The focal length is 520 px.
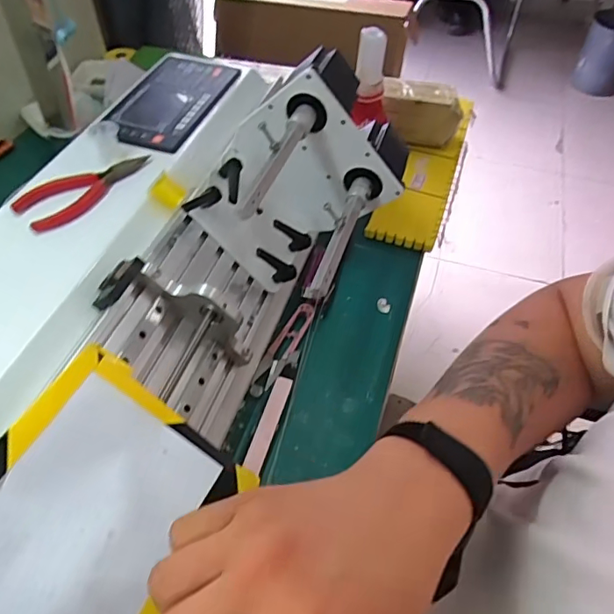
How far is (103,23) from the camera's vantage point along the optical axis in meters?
0.87

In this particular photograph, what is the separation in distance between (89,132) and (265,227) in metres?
0.18

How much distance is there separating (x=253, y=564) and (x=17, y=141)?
710 mm

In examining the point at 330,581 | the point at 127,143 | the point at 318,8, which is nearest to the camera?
the point at 330,581

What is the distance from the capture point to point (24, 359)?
1.123 feet

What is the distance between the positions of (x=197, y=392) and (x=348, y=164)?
0.806ft

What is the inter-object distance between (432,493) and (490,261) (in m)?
1.74

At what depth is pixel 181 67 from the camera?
58.9 cm

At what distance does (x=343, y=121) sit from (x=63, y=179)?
25.0 cm

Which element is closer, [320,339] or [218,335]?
[218,335]

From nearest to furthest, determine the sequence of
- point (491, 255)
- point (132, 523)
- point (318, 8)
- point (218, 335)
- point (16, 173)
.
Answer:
1. point (132, 523)
2. point (218, 335)
3. point (16, 173)
4. point (318, 8)
5. point (491, 255)

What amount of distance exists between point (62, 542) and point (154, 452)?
0.07m

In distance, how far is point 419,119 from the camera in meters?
0.72

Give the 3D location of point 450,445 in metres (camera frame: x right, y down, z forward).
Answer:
(0.084, 0.081, 0.307)

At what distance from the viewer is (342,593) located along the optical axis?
8.75 inches

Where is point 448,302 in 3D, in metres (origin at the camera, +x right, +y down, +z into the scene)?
(0.417, -0.014, 1.545)

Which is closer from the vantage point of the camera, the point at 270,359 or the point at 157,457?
the point at 157,457

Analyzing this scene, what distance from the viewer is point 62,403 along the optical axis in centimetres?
30.7

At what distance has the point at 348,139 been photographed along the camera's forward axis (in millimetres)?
462

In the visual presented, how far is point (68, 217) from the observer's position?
430mm

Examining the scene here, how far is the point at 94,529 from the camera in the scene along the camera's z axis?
293 millimetres

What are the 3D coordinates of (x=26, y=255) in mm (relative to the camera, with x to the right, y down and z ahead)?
(-220, -40, 397)

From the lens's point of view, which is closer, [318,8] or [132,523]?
[132,523]
